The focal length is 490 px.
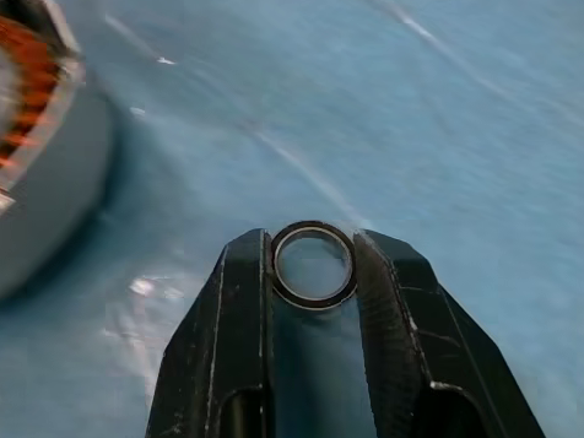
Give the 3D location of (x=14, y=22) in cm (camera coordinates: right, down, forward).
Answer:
(-7.1, -5.0, 11.7)

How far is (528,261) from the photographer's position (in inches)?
4.81

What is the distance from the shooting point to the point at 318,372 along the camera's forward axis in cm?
10.3

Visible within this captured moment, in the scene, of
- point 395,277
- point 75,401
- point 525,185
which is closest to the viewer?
point 395,277

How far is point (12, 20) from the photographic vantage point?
0.118 metres

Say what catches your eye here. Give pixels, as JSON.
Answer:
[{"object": "small dark ring", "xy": [312, 227]}]

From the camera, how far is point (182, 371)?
0.065 metres

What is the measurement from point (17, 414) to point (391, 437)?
8.1 cm

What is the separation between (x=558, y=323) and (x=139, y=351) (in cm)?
9.6

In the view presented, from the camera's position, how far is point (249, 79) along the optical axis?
0.501 ft

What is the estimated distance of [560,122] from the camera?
145 millimetres

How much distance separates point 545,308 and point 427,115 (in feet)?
0.202

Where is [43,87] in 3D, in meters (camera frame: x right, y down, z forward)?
(-0.056, -0.030, 0.104)

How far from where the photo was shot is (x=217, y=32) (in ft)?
0.540

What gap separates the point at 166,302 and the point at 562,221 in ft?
0.333

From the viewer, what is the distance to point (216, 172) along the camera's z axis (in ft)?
0.438

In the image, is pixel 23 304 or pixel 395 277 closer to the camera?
pixel 395 277

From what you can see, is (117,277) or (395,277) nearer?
(395,277)
